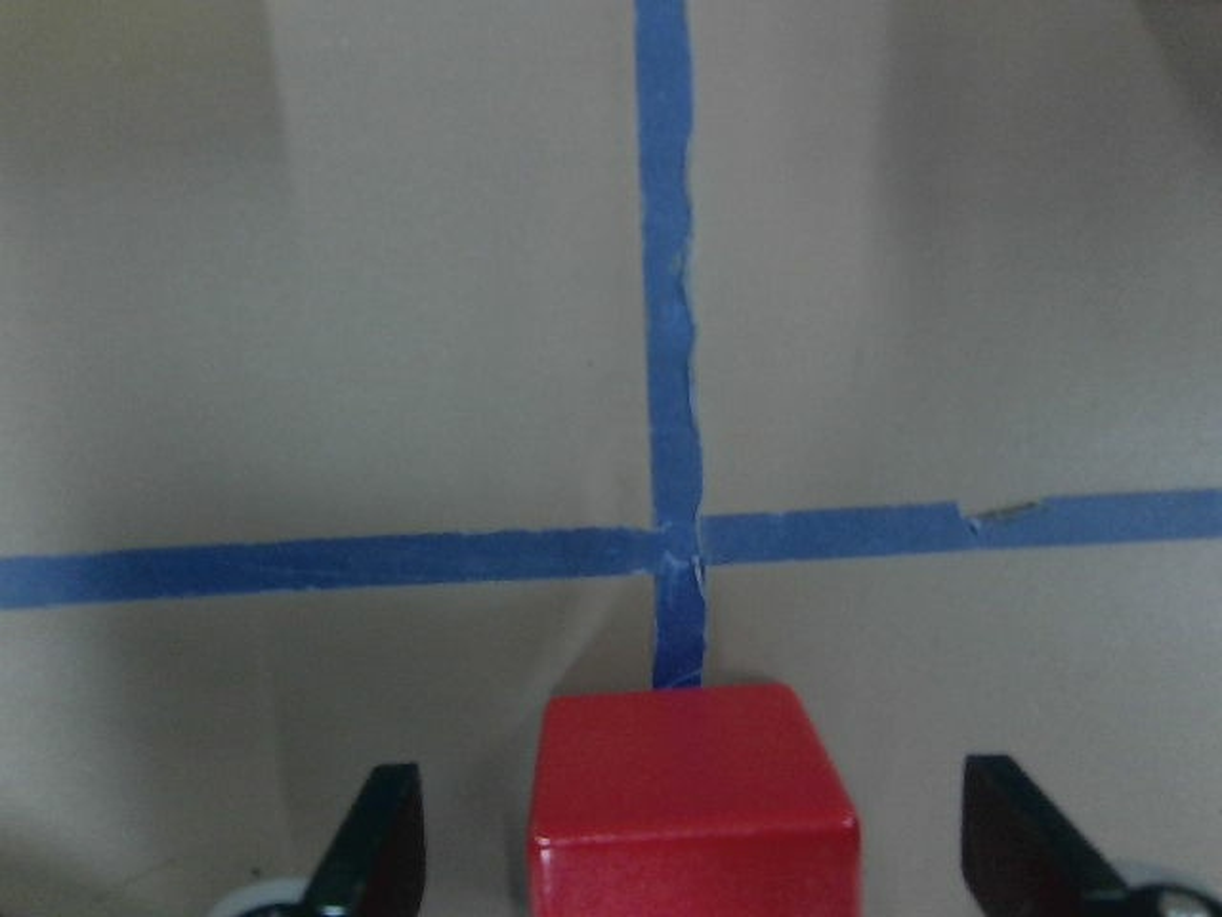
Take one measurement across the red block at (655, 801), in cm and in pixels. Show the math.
Actual size ≈ 5.6 cm
Opposite edges: (533, 801), (848, 801)
Apparent size = 848 − 533 = 315 px
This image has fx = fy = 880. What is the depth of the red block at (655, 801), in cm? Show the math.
Distance from the camera = focal length × actual size ÷ apparent size = 880 × 5.6 ÷ 315 = 15.6 cm
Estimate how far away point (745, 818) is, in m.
0.154
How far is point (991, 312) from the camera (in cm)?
18.4
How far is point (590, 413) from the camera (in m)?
0.182
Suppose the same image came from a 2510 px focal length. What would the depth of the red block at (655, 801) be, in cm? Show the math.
Distance from the camera = focal length × actual size ÷ apparent size = 2510 × 5.6 ÷ 315 = 44.6 cm
